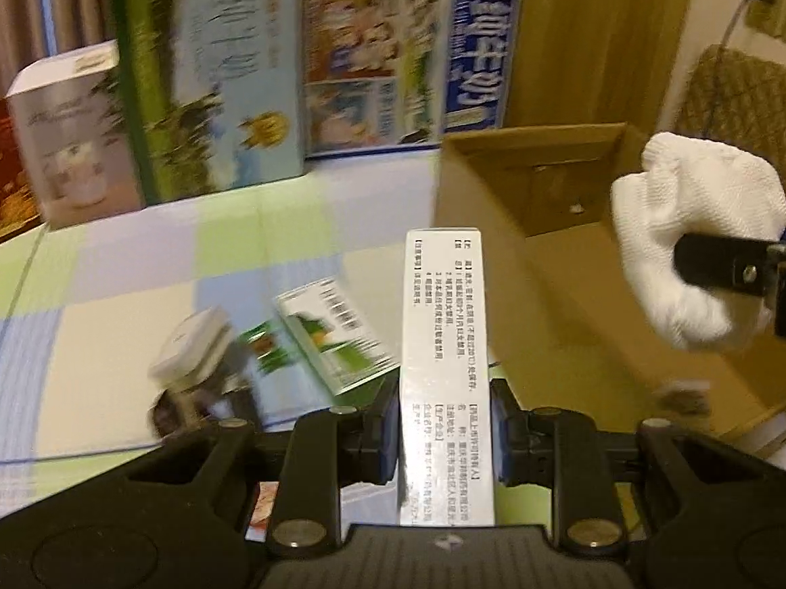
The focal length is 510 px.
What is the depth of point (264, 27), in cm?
46.7
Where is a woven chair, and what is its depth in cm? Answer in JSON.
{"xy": [779, 122], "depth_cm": 69.5}
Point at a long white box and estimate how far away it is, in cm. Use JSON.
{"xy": [444, 324], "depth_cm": 14.9}
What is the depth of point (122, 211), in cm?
51.1
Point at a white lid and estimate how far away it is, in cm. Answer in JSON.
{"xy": [189, 370], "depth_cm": 31.8}
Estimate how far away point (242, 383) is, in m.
0.364
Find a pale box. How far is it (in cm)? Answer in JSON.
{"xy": [76, 141], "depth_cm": 43.3}
